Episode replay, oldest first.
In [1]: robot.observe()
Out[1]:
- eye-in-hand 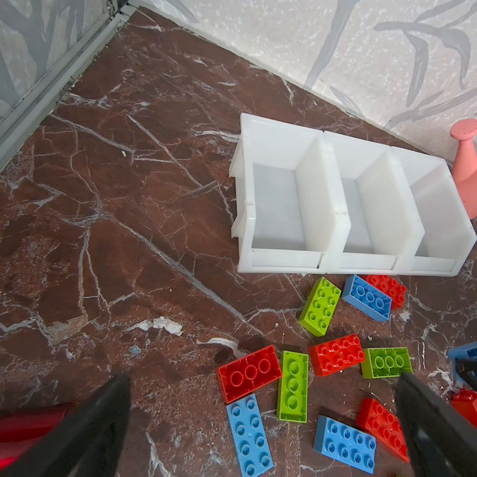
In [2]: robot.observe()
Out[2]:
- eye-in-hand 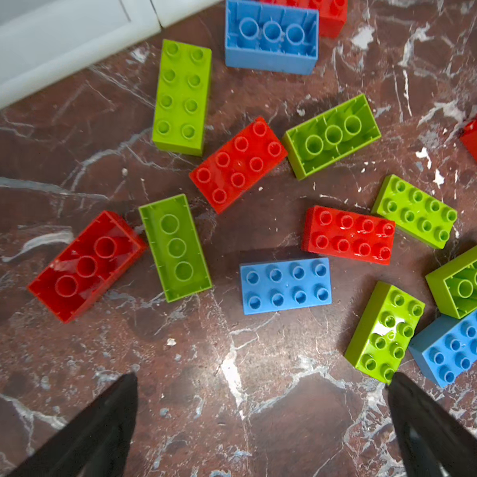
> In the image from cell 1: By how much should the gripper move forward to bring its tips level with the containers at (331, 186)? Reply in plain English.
Approximately 270 millimetres.
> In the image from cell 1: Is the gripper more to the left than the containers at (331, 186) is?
Yes.
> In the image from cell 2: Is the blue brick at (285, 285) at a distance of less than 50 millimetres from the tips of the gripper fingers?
No.
